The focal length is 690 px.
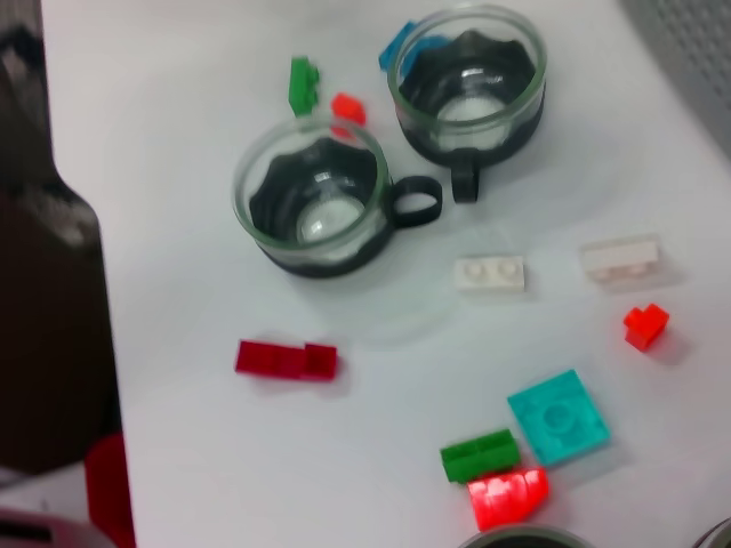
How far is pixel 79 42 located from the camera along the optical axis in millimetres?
474

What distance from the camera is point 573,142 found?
0.36 meters

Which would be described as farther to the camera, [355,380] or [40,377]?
[40,377]

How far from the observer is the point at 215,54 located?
44.4 cm

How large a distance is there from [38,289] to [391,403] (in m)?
0.87

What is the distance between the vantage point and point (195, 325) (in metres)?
0.37

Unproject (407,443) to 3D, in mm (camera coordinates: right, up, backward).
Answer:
(16, -76, -319)

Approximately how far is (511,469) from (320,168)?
7.09 inches

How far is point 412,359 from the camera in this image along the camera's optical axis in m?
0.34

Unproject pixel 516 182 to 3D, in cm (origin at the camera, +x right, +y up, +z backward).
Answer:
(7.5, 5.0, -36.2)

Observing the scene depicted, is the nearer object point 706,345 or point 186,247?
point 706,345

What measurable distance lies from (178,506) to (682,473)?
0.23 meters

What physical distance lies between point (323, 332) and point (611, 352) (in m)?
0.14

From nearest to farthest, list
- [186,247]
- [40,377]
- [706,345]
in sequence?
[706,345] → [186,247] → [40,377]

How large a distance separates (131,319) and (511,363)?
8.00 inches

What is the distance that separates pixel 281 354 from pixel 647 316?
0.17 meters

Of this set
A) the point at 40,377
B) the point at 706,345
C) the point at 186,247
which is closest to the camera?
the point at 706,345

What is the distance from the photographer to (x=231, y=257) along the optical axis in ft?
1.25

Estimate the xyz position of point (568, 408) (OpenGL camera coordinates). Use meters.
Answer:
(0.085, -0.057, -0.304)

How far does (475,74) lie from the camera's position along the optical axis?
1.247ft

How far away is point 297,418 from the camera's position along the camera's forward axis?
0.34 m

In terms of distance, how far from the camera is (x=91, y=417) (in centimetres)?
116.1
